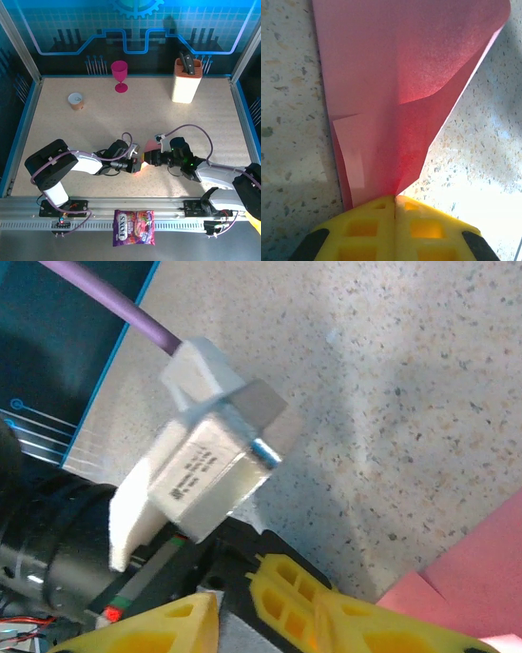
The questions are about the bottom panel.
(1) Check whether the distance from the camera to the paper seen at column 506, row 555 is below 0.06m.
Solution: no
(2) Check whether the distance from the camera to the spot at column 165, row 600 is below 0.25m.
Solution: yes
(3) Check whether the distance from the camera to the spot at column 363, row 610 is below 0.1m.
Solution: yes
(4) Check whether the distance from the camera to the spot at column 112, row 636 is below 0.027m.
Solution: no
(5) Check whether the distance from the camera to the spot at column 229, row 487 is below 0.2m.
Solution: yes
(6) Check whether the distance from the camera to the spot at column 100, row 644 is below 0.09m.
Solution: yes
